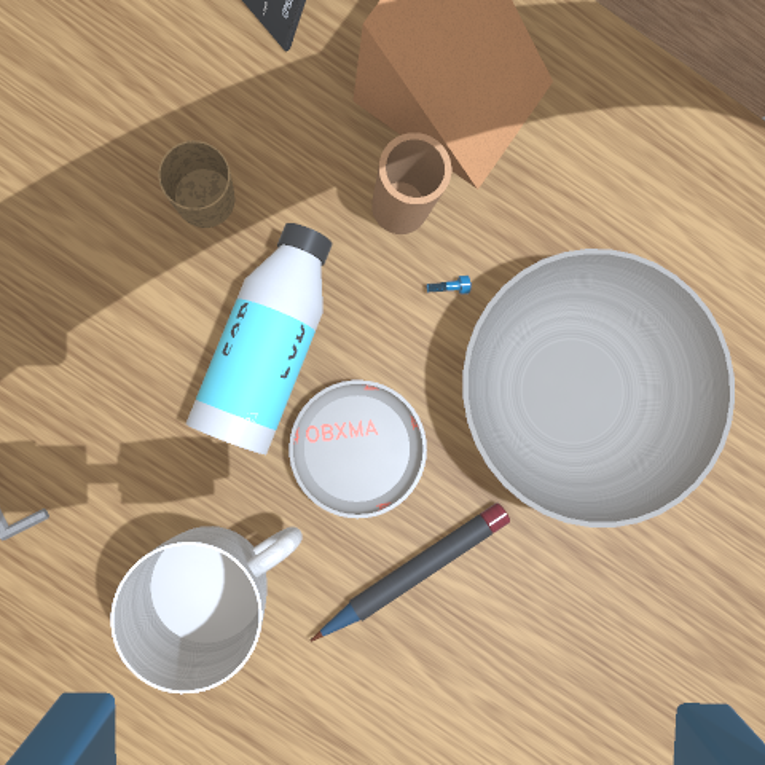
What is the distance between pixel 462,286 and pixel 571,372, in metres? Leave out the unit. 0.087
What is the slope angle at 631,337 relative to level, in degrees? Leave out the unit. 34
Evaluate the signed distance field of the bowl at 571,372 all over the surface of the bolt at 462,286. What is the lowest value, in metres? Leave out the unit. 0.026
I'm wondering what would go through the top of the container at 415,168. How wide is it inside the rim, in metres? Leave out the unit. 0.032
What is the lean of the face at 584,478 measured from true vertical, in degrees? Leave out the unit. 51
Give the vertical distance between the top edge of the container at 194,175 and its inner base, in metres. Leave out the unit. 0.038
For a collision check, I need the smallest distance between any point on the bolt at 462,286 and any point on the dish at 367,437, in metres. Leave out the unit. 0.065
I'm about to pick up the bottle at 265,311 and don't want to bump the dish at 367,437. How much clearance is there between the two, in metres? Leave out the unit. 0.010
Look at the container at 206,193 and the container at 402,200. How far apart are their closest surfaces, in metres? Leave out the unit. 0.083
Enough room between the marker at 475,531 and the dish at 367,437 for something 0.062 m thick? nope
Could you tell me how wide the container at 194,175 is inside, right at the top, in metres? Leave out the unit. 0.038
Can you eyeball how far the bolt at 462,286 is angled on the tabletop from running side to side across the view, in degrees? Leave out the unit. 6
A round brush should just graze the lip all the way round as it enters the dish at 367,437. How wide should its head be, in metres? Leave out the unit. 0.077
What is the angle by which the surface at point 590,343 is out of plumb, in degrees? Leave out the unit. 86
